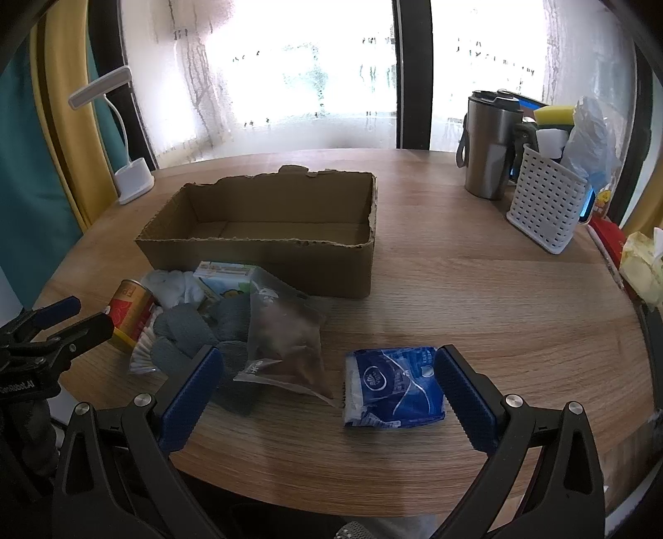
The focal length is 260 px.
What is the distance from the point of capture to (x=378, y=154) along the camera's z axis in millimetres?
483

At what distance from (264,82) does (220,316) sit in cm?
56.1

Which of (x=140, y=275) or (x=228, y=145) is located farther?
(x=228, y=145)

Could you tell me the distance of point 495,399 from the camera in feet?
0.21

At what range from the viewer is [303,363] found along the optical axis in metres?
0.16

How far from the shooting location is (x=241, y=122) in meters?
0.55

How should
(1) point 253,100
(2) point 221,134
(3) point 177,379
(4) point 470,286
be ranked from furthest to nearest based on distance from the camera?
(2) point 221,134
(1) point 253,100
(4) point 470,286
(3) point 177,379

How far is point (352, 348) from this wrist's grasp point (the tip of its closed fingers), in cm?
8.2

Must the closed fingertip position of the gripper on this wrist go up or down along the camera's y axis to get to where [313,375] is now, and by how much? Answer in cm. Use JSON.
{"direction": "down", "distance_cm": 3.7}

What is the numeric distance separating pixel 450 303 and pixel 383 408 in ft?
0.41

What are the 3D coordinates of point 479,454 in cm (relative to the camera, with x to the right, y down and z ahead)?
(11.1, 13.4, 12.7)

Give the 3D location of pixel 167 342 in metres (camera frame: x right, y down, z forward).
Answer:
(-0.130, 0.057, 0.173)

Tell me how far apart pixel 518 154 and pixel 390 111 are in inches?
14.03

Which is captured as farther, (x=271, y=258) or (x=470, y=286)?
(x=470, y=286)

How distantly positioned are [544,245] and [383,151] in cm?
37.6

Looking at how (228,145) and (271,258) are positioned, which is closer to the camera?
(271,258)

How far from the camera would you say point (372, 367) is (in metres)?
0.17

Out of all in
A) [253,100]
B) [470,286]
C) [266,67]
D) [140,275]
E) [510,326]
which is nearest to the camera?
[510,326]

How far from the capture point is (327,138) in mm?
573

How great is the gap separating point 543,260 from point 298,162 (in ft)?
1.52

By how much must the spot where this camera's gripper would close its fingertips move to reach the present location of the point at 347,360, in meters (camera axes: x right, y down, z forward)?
(0.014, 0.031, 0.056)

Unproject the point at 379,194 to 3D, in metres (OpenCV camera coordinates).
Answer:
(0.078, -0.117, 0.370)

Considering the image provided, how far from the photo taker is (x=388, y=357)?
17.8 cm

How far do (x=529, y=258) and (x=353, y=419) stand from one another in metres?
0.28

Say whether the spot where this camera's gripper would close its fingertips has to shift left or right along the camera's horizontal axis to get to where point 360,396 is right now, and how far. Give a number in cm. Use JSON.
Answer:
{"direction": "right", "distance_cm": 2.1}

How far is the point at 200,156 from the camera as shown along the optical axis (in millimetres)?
631

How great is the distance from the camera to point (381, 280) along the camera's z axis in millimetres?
252
